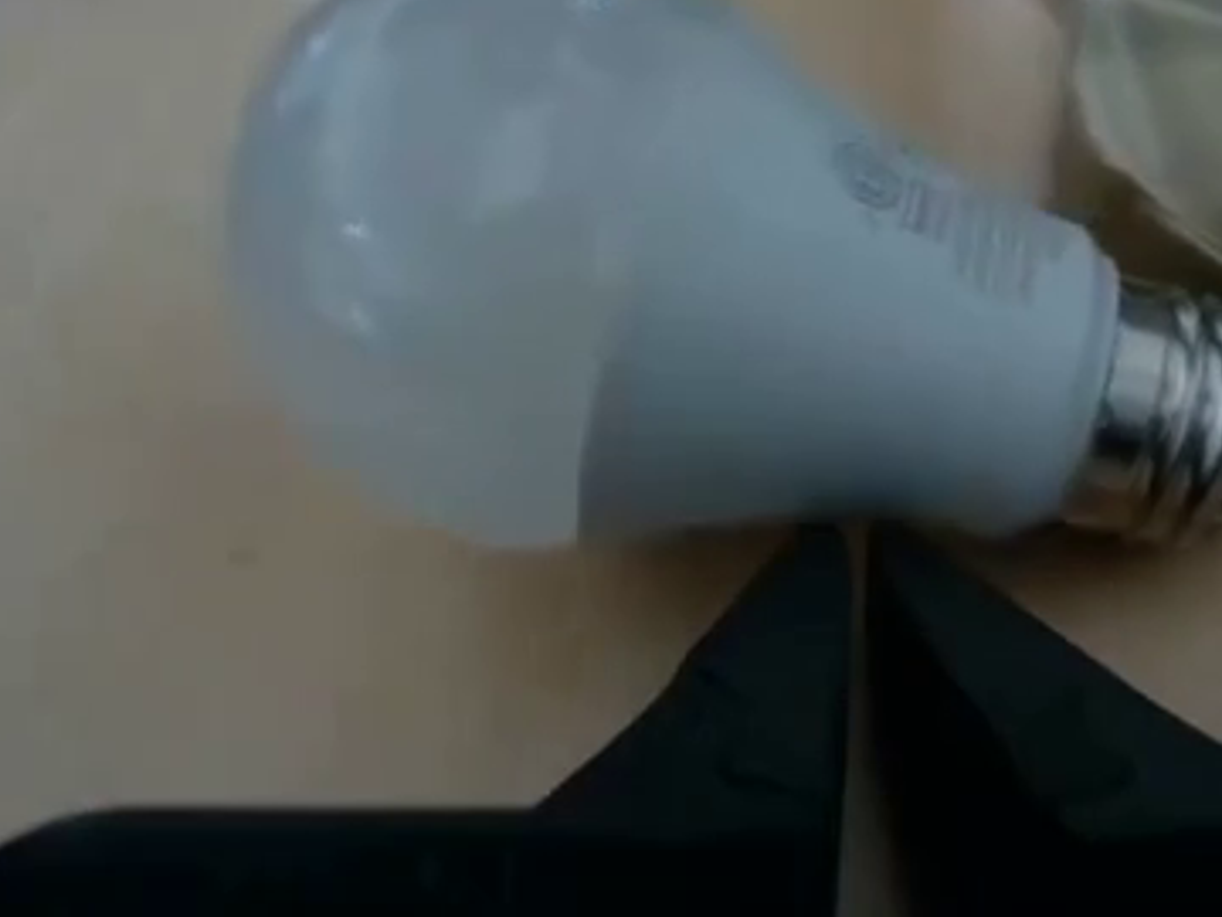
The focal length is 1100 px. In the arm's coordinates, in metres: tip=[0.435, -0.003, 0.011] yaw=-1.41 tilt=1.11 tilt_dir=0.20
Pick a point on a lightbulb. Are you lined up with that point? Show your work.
Lightbulb: pixel (670, 273)
Where the gripper would land, going straight down: (849, 573)
Offset right in the picture ≈ -0.013 m
Offset up in the picture ≈ 0.004 m
Picture right, in the arm's axes = (cos(yaw), sin(yaw)) = (cos(-1.41), sin(-1.41)) = (0.160, -0.987)
Picture up, in the arm's axes = (-sin(yaw), cos(yaw)) = (0.987, 0.160)
Move = offset right · picture right + offset up · picture up = -0.013 · (0.160, -0.987) + 0.004 · (0.987, 0.160) = (0.002, 0.013) m
Target = tip + move = (0.435, -0.003) + (0.002, 0.013) = (0.437, 0.010) m
Distance to move = √(0.002² + 0.013²) = 0.013 m
Lined up (within 0.02 m)? 0.013 < 0.02, so yes
